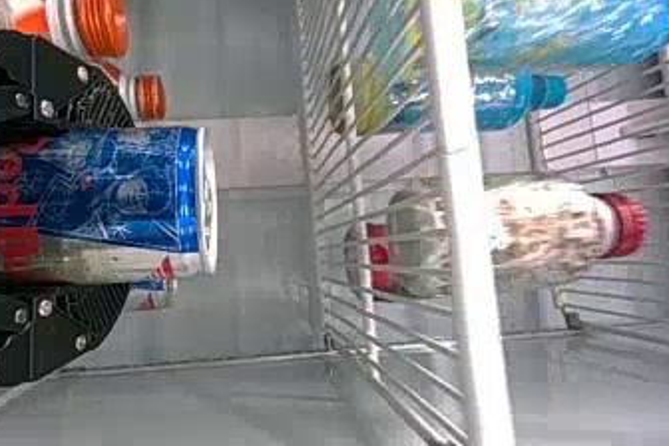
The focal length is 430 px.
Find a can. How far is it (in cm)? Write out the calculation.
Location: (80, 206)
Endpoints: (64, 132), (66, 282)
Apparent size = sqrt((66 - 64)**2 + (282 - 132)**2) = 150 px
Physical size ~ 5.0 cm
Depth = focal length * physical size / apparent size = 430 * 5.0 / 150 = 14.3 cm
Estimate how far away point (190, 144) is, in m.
0.141
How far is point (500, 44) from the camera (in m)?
0.234
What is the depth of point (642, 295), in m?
0.489
